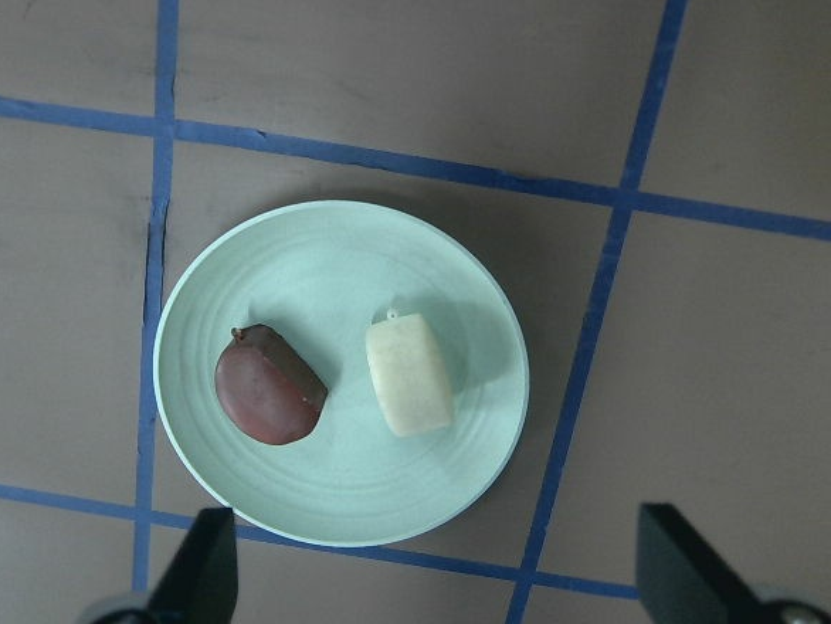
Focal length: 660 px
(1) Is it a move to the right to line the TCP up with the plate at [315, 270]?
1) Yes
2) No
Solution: 2
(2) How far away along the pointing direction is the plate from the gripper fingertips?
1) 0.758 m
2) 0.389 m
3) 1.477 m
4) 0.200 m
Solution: 4
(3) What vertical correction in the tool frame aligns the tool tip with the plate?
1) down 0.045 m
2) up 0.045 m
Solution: 2
